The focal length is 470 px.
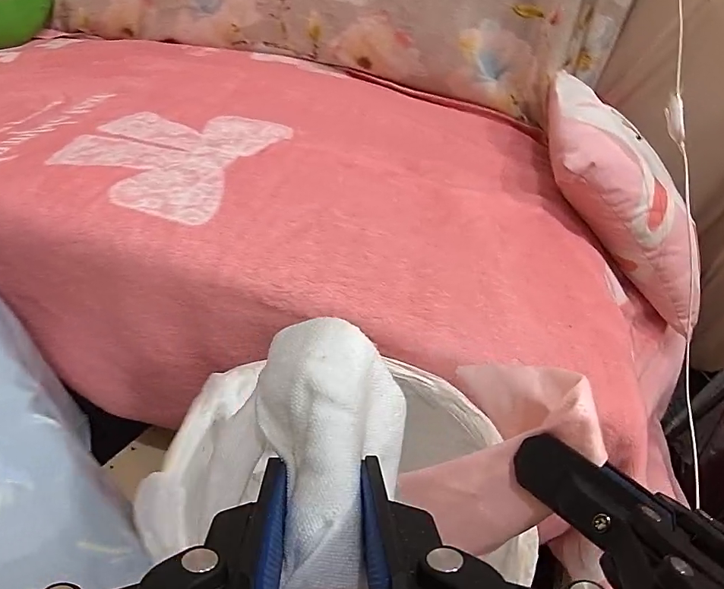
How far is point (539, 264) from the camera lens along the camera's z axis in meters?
0.507

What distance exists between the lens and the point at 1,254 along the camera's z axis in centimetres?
37.4

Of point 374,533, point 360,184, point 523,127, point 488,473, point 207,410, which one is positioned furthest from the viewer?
point 523,127

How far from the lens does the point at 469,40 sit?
79.4 centimetres

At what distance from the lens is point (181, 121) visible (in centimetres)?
54.0

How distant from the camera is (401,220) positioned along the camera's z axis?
487 millimetres

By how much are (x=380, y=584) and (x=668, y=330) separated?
2.715ft

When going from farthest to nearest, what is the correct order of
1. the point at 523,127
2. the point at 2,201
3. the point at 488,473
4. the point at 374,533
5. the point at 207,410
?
1. the point at 523,127
2. the point at 2,201
3. the point at 207,410
4. the point at 488,473
5. the point at 374,533

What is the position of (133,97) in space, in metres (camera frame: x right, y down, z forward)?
(-0.319, -0.295, 0.576)

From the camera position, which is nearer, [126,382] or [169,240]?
[169,240]

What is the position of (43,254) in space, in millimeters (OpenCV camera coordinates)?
(-295, -46, 365)

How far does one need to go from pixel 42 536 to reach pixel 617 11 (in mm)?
1051

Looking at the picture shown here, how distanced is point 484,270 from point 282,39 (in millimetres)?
710

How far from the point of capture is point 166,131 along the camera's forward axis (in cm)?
50.8

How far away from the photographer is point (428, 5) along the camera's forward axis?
76.0 cm

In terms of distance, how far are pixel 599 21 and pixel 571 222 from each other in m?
0.436

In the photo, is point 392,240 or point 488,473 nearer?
point 488,473

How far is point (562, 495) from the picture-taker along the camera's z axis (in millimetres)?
120

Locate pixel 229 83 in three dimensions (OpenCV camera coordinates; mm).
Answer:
(-205, -348, 686)

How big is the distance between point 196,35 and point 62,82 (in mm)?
374

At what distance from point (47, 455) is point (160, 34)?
98.6cm

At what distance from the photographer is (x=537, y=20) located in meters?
0.739

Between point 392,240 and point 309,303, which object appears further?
point 392,240
